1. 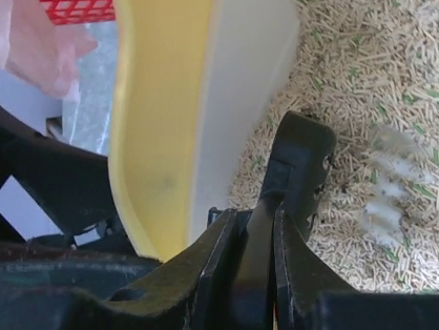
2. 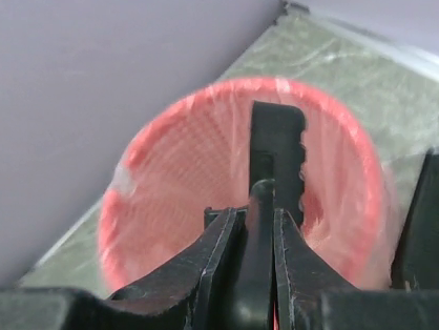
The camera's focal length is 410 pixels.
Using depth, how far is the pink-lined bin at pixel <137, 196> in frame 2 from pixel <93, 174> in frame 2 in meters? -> Roughly 0.321 m.
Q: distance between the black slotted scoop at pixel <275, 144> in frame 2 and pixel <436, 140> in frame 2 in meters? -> About 0.429 m apart.
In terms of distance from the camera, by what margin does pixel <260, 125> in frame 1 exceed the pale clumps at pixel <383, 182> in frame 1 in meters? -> Approximately 0.043 m.
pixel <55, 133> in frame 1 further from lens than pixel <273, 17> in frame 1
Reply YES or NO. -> YES
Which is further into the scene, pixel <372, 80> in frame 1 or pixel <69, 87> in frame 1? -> Pixel <69, 87> in frame 1, by depth.
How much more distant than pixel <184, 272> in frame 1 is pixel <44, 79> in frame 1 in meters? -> Approximately 0.109 m.
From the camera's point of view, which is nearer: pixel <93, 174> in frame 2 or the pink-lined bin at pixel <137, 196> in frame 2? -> The pink-lined bin at pixel <137, 196> in frame 2 is the nearer one.
